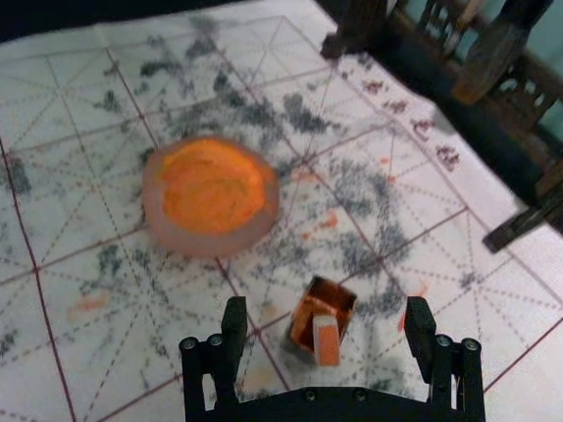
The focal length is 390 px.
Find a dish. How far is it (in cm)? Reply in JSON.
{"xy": [203, 242], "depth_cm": 24.9}
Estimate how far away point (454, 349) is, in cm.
13.7
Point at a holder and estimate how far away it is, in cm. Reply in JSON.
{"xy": [332, 295], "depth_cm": 20.8}
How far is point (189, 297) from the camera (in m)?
0.24
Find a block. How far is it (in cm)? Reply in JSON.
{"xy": [327, 341], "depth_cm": 16.6}
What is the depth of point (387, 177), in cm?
31.4
